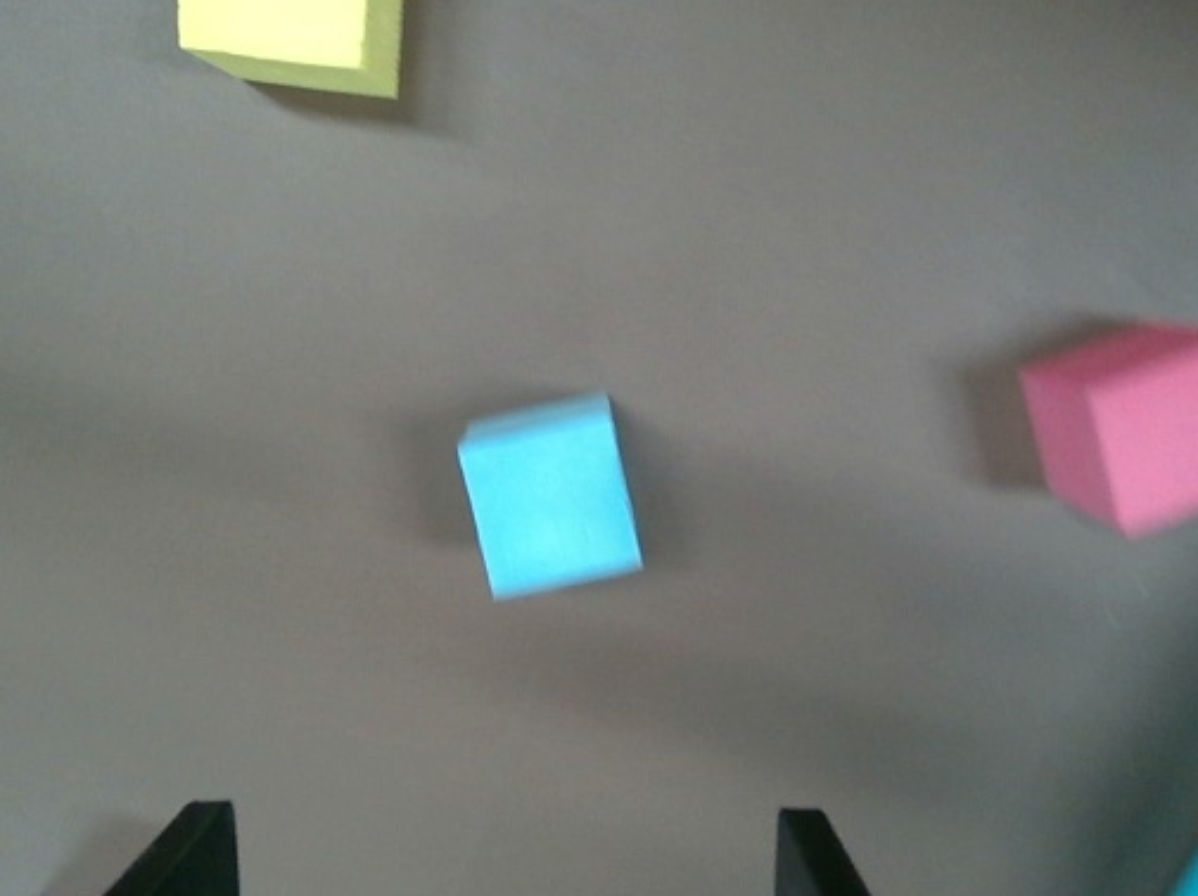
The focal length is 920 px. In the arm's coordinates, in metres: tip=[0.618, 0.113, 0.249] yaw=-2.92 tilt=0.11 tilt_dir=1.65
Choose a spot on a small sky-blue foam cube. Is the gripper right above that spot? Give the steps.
Small sky-blue foam cube: pixel (546, 480)
Spot straight below the gripper: (550, 532)
Offset right in the image ~ -0.001 m
Offset up in the image ~ 0.021 m
Image right, in the arm's axes = (cos(yaw), sin(yaw)) = (cos(-2.92), sin(-2.92)) = (-0.976, -0.220)
Image up, in the arm's axes = (-sin(yaw), cos(yaw)) = (0.220, -0.976)
Move = offset right * image right + offset up * image up = -0.001 * (-0.976, -0.220) + 0.021 * (0.220, -0.976) = (0.006, -0.020) m
Goal = tip + move = (0.618, 0.113) + (0.006, -0.020) = (0.624, 0.093) m
Distance to move = sqrt(0.006**2 + (-0.020)**2) = 0.021 m
Lined up (within 0.02 m)? 0.021 >= 0.02, so no
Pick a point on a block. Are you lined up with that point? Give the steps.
Block: pixel (1151, 418)
Spot straight below the gripper: (550, 532)
Offset right in the image ~ 0.227 m
Offset up in the image ~ 0.043 m
Image right, in the arm's axes = (cos(yaw), sin(yaw)) = (cos(-2.92), sin(-2.92)) = (-0.976, -0.220)
Image up, in the arm's axes = (-sin(yaw), cos(yaw)) = (0.220, -0.976)
Move = offset right * image right + offset up * image up = 0.227 * (-0.976, -0.220) + 0.043 * (0.220, -0.976) = (-0.212, -0.092) m
Goal = tip + move = (0.618, 0.113) + (-0.212, -0.092) = (0.406, 0.021) m
Distance to move = sqrt((-0.212)**2 + (-0.092)**2) = 0.231 m
Lined up (within 0.02 m)? 0.231 >= 0.02, so no
